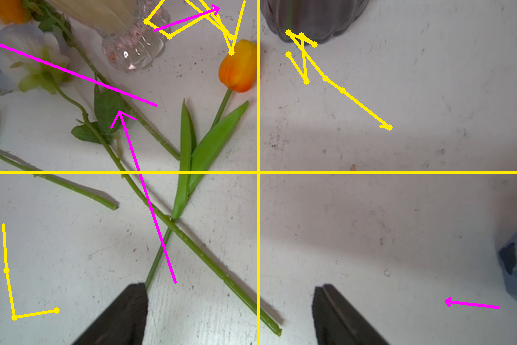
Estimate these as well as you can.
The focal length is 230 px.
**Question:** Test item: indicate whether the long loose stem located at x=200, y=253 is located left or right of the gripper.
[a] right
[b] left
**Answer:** b

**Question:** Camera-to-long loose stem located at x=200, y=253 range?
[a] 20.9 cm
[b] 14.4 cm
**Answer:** a

